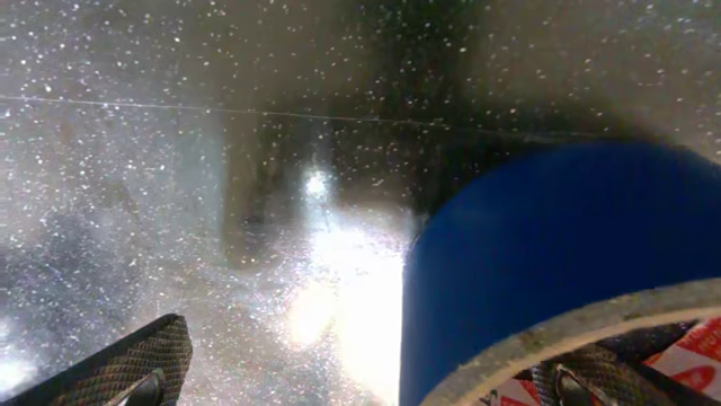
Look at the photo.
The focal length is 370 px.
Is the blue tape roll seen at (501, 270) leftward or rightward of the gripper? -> Right.
